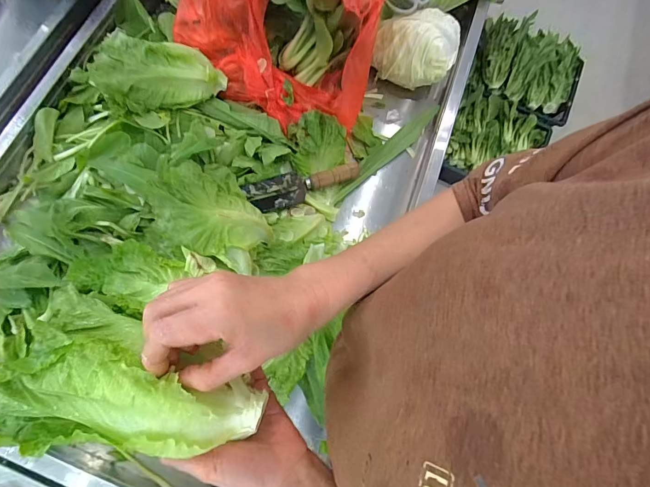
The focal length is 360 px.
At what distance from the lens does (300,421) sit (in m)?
0.62

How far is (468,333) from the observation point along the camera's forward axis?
0.25m

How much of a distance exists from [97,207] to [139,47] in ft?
0.95

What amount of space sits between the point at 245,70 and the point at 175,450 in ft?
2.18

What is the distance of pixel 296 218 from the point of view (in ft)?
2.19

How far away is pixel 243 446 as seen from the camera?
12.06 inches

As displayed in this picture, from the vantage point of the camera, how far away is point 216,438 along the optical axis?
0.938 ft

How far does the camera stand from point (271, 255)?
614 millimetres

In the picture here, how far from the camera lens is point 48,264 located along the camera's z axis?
1.892 ft

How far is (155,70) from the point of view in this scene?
1.970 feet

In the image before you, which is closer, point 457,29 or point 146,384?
point 146,384

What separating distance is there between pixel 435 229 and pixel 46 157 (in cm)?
69.5

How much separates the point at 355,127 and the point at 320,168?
128 mm

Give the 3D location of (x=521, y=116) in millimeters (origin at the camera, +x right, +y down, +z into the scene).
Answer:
(821, -534, 1611)

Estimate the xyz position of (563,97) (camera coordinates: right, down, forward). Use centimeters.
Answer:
(101.3, -62.9, 165.5)

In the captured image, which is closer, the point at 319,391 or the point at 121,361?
the point at 121,361

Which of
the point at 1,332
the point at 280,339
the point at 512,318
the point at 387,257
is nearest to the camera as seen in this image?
the point at 512,318

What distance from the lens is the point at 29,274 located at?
53.9 centimetres

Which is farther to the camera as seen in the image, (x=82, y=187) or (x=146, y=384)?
(x=82, y=187)

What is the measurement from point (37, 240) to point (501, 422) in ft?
2.22

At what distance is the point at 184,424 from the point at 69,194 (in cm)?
52.2

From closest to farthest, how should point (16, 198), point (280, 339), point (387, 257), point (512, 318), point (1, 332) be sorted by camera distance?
point (512, 318), point (280, 339), point (387, 257), point (1, 332), point (16, 198)

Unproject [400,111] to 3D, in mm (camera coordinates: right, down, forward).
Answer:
(159, -286, 804)
